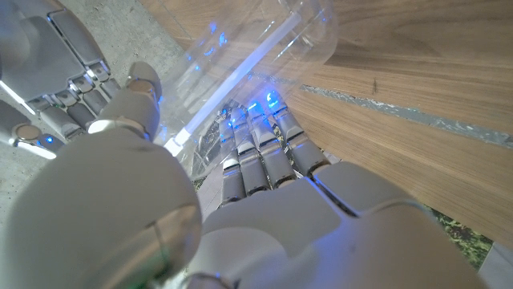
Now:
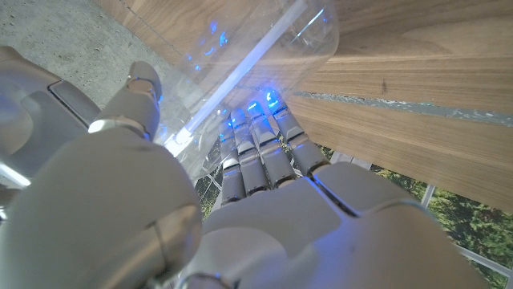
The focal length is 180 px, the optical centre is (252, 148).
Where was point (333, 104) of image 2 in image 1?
[326, 100]
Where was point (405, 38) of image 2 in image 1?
[399, 34]
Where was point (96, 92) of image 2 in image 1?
hidden
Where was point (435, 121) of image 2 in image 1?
[419, 129]
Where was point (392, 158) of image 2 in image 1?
[377, 165]
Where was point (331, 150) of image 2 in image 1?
[321, 150]
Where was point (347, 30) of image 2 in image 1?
[344, 19]
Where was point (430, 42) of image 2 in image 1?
[422, 42]
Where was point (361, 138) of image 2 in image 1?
[349, 140]
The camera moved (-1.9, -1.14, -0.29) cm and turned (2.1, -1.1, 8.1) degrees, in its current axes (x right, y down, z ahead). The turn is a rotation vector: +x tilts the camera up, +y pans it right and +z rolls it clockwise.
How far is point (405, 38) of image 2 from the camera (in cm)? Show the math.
Match in image 1: (399, 34)
Lens distortion: small, but non-square pixels can throw off triangulation
Depth by eye ≈ 15.2 cm
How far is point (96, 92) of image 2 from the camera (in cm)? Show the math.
Match in image 1: hidden, so can't triangulate
Depth by eye ≈ 62.4 cm
